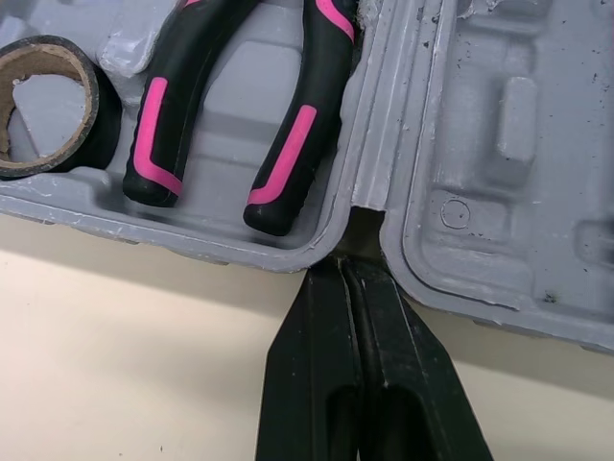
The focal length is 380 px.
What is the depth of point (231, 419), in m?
0.096
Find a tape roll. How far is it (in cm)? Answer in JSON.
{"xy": [41, 55], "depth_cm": 10.7}
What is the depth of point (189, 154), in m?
0.108
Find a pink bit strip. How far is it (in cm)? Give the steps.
Position in the image: (263, 196)
Opposite edges: (259, 204), (315, 109)
Span in the image = √((315 - 259)² + (204 - 109)²) = 110 px
Physical span ≈ 2.7 cm
Depth = focal length × physical span / span in the image = 380 × 2.7 / 110 = 9.3 cm
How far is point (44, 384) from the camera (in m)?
0.100
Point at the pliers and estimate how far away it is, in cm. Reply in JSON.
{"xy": [190, 43], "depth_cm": 10.2}
